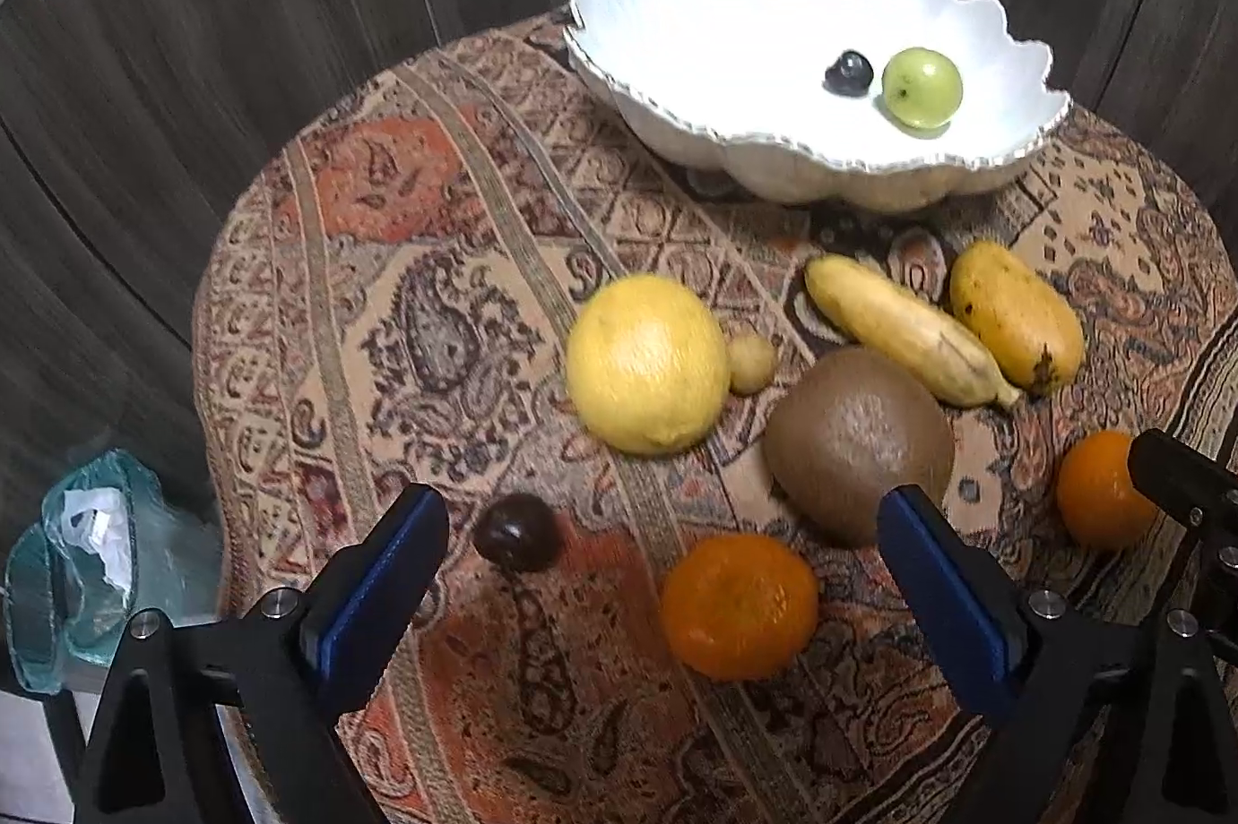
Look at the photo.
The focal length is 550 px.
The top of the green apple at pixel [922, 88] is 2.0 inches above the table.
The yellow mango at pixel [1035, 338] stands 1.4 inches high.
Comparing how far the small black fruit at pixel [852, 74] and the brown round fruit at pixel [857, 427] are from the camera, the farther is the small black fruit.
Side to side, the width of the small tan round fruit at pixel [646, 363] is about 2.0 inches.
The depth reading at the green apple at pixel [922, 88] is 10.3 inches.
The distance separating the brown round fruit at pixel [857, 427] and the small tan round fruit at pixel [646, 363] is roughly 2.5 inches.
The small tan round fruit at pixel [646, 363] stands 1.9 inches high.
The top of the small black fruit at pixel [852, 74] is 1.2 inches above the table.
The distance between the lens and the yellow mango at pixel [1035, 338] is 6.9 inches.
